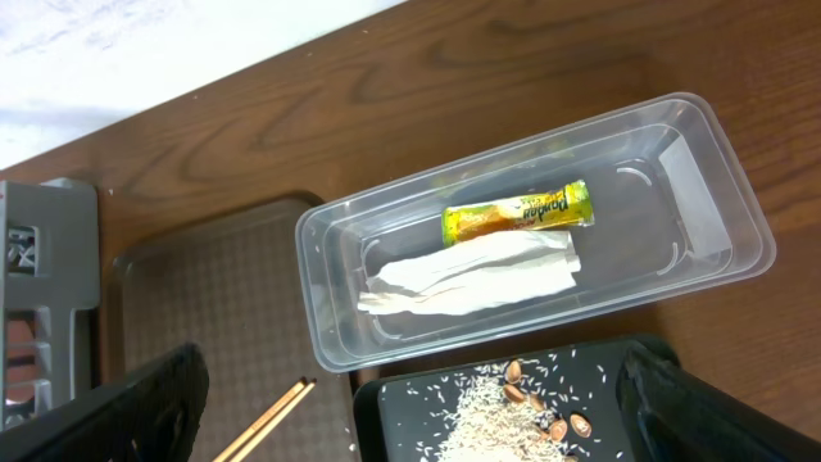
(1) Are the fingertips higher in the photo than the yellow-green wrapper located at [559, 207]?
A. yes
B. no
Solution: B. no
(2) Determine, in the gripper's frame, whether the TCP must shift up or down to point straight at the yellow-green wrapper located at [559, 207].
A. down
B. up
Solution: A. down
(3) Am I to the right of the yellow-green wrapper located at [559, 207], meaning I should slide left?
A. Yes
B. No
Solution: B. No
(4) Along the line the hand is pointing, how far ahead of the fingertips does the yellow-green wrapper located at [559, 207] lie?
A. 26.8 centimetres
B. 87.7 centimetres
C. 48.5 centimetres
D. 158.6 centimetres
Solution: A. 26.8 centimetres
